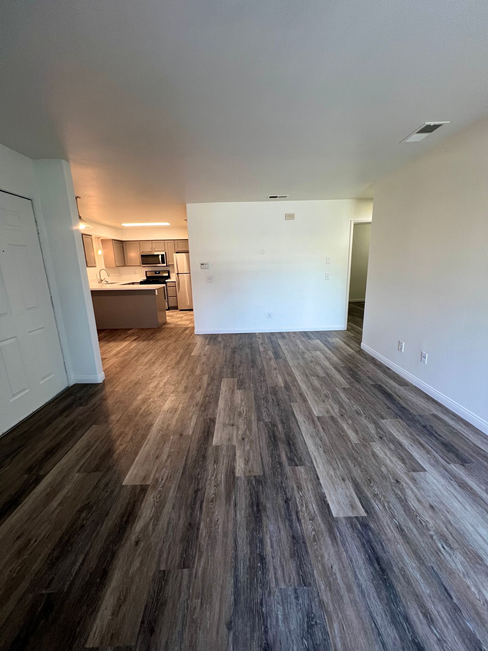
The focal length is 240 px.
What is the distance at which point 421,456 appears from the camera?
5.82 ft

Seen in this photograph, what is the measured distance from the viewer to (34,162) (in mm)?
2500

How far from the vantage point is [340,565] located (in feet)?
3.71

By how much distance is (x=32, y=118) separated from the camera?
1.75 m

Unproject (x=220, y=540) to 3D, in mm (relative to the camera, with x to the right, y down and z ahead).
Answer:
(-120, 1110, 1256)

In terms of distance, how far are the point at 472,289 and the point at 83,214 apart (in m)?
6.37

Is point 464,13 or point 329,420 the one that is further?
point 329,420

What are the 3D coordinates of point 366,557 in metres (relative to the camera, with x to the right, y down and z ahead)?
(0.59, 1.11, 1.17)

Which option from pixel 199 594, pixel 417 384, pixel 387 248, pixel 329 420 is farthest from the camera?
pixel 387 248

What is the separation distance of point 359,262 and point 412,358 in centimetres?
531

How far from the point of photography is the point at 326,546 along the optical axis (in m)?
1.22

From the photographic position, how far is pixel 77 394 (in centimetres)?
283

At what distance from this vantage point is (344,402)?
246cm

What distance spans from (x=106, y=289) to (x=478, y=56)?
5829 mm

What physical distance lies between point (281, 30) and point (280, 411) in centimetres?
252

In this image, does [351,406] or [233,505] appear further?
[351,406]

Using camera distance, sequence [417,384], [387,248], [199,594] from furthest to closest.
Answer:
[387,248]
[417,384]
[199,594]

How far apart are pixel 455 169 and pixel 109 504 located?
12.3 ft

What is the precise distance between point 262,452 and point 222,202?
4.09 metres

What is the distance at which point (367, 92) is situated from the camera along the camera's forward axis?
1.57 m

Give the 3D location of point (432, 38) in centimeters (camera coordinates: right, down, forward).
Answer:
(93, -141, 119)

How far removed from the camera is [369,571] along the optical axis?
111cm

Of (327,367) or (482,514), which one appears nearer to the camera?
(482,514)
